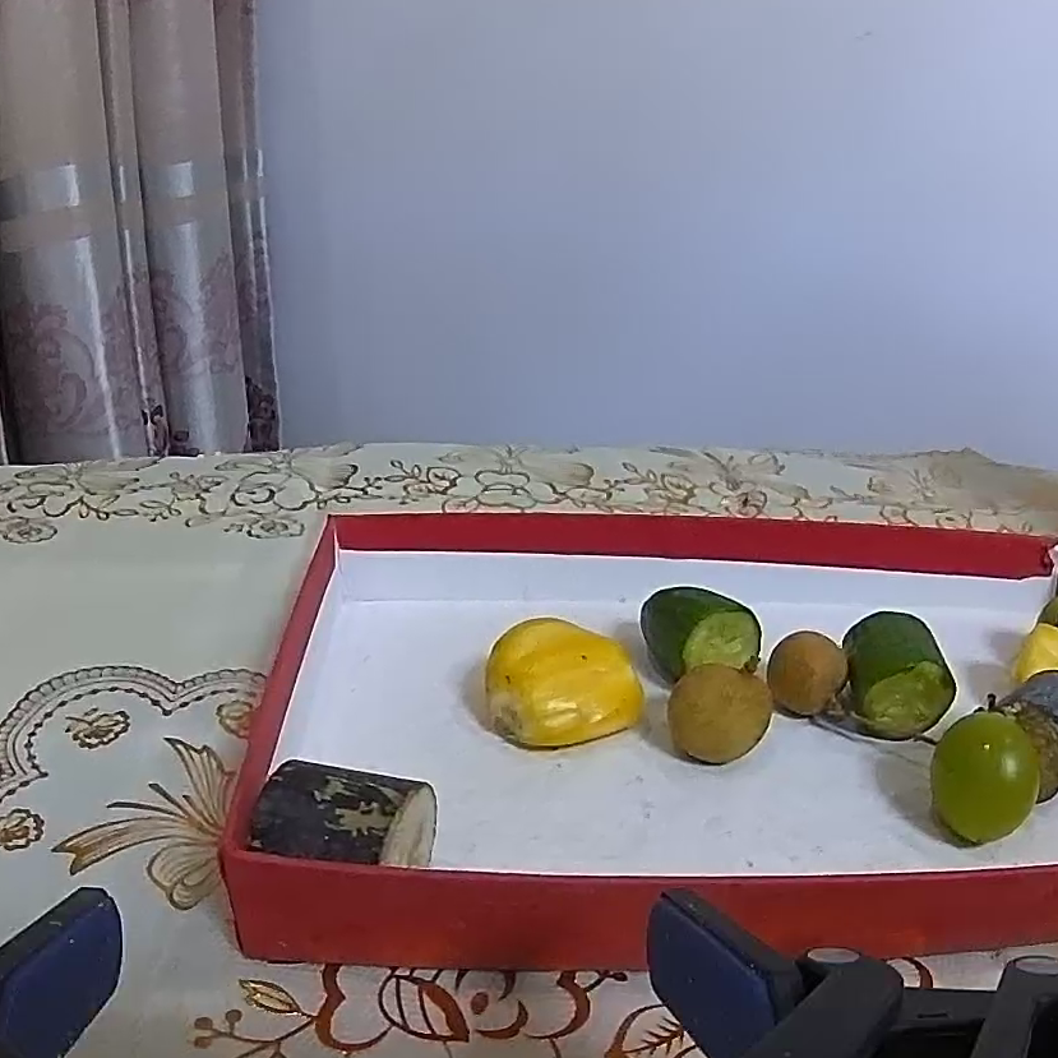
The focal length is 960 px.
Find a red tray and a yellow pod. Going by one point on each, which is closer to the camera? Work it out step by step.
Red tray: pixel (816, 840), depth ≈ 23.8 cm
Yellow pod: pixel (560, 684), depth ≈ 26.9 cm
Comparison: 23.8 < 26.9
Closer to the camera: red tray
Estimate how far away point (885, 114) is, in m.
0.75
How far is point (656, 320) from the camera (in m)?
1.00
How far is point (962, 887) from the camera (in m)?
0.18
